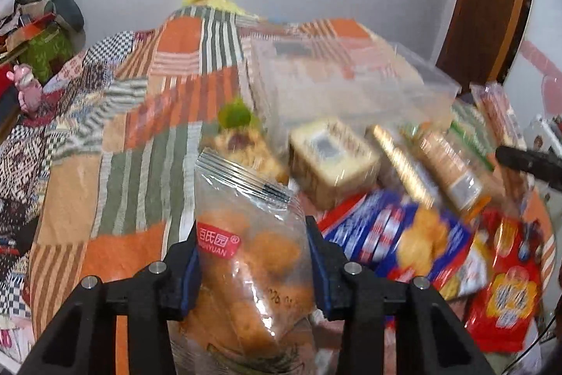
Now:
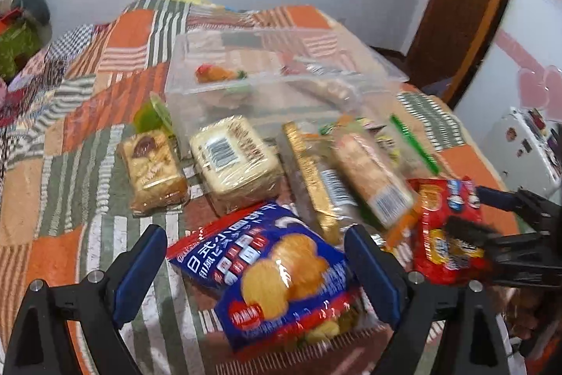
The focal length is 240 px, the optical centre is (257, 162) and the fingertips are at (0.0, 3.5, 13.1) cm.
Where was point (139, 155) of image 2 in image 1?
[234, 150]
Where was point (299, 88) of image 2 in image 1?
[368, 95]
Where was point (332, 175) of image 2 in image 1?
[422, 167]
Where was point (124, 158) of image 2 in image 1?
[217, 153]
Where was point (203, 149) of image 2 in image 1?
[308, 143]
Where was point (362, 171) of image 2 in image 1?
[443, 164]
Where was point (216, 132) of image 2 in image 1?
[316, 129]
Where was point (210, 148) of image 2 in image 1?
[314, 142]
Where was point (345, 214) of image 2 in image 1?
[436, 198]
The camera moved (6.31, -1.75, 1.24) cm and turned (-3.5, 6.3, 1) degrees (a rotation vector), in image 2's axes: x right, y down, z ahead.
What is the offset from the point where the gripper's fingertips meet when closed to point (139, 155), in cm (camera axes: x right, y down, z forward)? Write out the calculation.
In image 1: (234, 150)
Lens distortion: too large to triangulate
Depth ≈ 19.8 cm
Right of the camera ≈ -10.6 cm
Down from the camera ≈ -0.6 cm
From the fingertips = (right, down, depth) − fingertips = (-10.6, -0.6, 19.8) − (0.0, 3.5, 13.1) = (-10.6, -4.1, 6.7) cm
Between the fingers? no
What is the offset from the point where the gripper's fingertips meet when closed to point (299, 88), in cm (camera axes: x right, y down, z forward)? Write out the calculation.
In image 1: (368, 95)
Lens distortion: too large to triangulate
Depth ≈ 21.2 cm
Right of the camera ≈ 3.9 cm
Down from the camera ≈ -6.8 cm
From the fingertips = (right, down, depth) − fingertips = (3.9, -6.8, 21.2) − (0.0, 3.5, 13.1) = (3.9, -10.3, 8.1) cm
Between the fingers? no
